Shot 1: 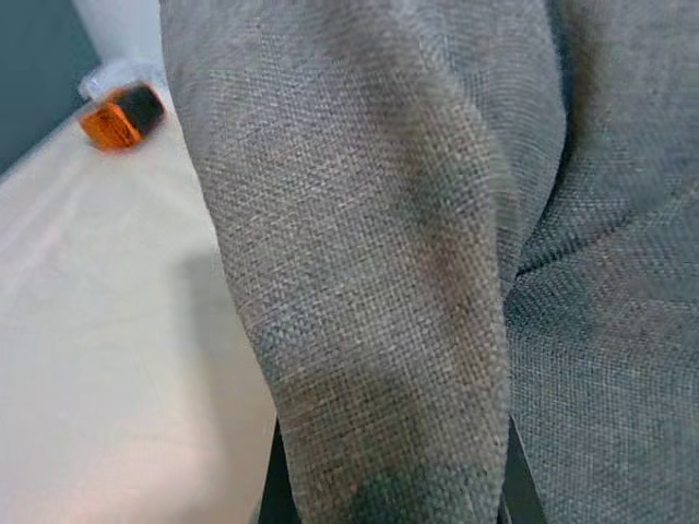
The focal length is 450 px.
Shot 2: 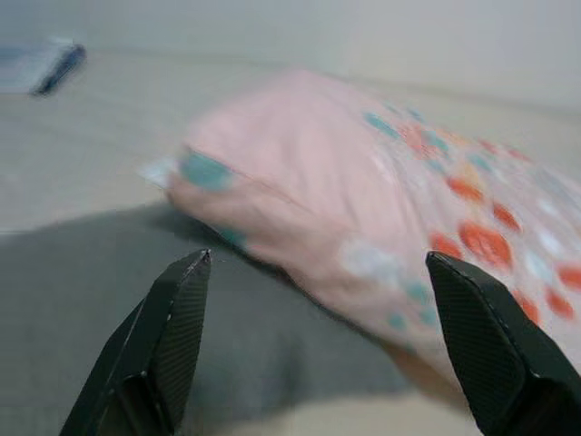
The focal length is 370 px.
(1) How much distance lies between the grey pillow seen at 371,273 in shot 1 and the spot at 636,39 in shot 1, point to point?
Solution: about 6.6 cm
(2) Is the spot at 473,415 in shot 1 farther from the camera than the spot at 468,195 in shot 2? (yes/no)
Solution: no
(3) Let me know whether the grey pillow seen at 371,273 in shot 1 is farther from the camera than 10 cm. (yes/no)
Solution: no
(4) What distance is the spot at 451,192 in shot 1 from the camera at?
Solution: about 6.3 cm
